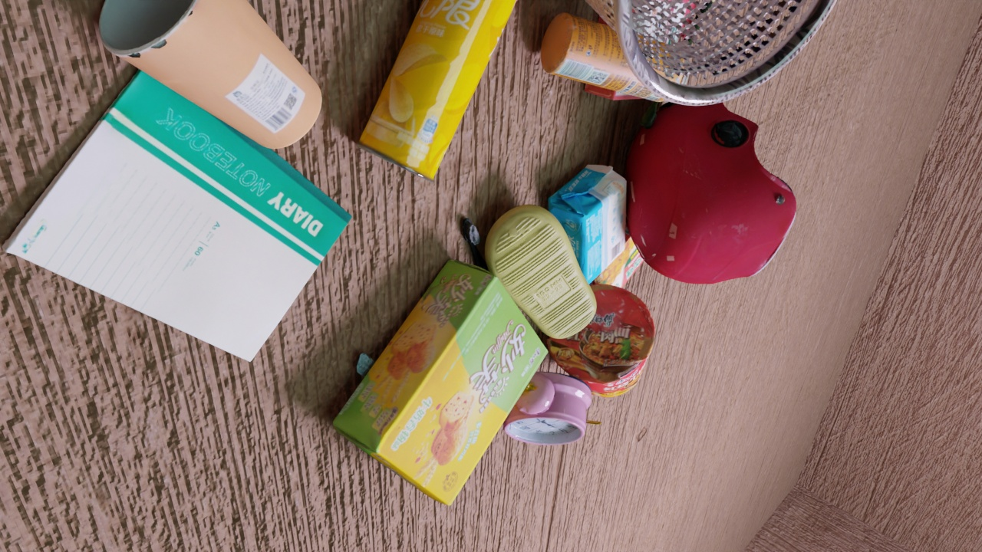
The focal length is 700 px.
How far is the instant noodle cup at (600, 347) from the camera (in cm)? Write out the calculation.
Endpoints: (636, 296), (570, 375)
Physical size ≈ 13.9 cm
Apparent size = √((636 - 570)² + (375 - 296)²) = 103 px
Depth = focal length · physical size / apparent size = 700 · 13.9 / 103 = 94.5 cm
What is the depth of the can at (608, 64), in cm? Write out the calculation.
Endpoints: (540, 59), (668, 100)
Physical size ≈ 13.4 cm
Apparent size = √((668 - 540)² + (100 - 59)²) = 134 px
Depth = focal length · physical size / apparent size = 700 · 13.4 / 134 = 70.0 cm
